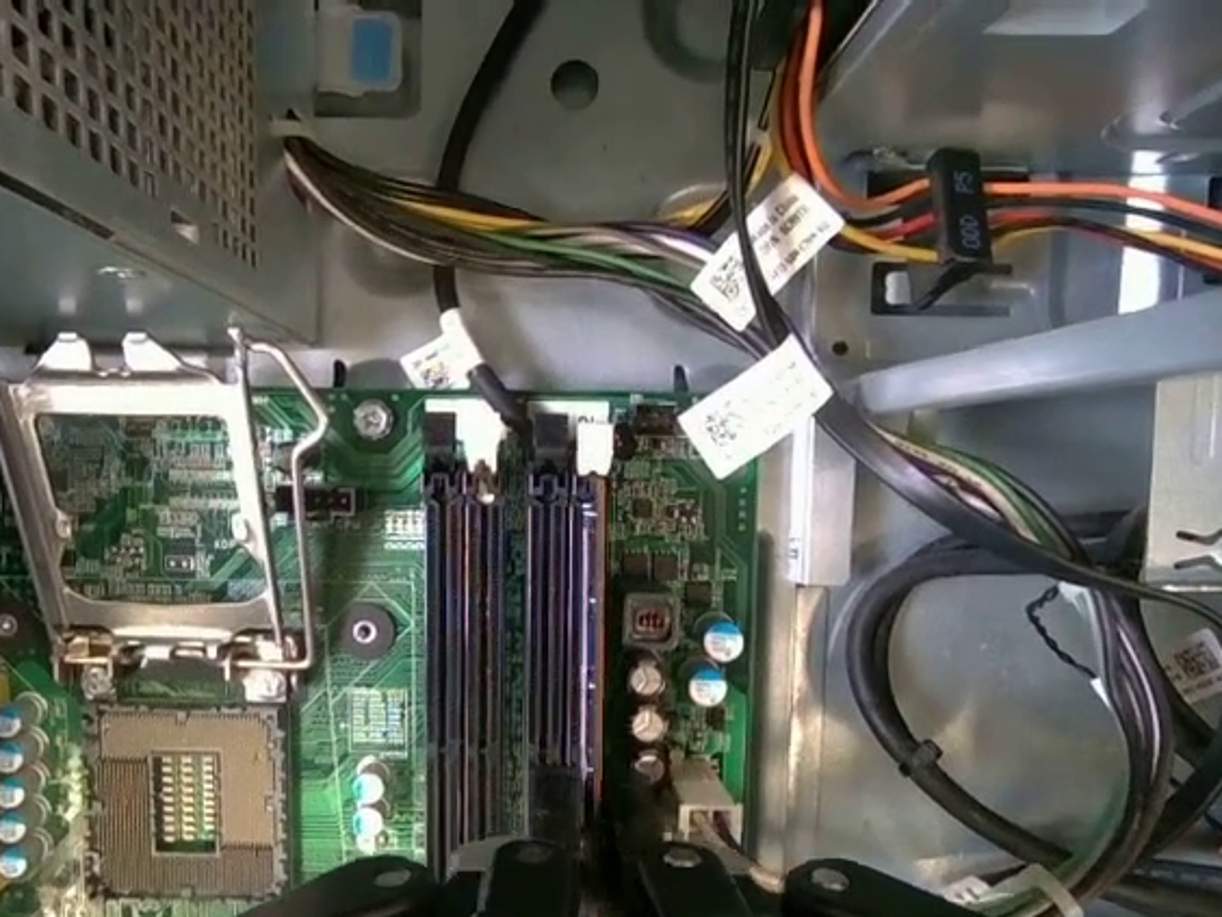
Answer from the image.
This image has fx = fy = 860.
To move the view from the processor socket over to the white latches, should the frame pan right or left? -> right
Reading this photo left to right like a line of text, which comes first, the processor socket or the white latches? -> the processor socket
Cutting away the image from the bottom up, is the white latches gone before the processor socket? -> no
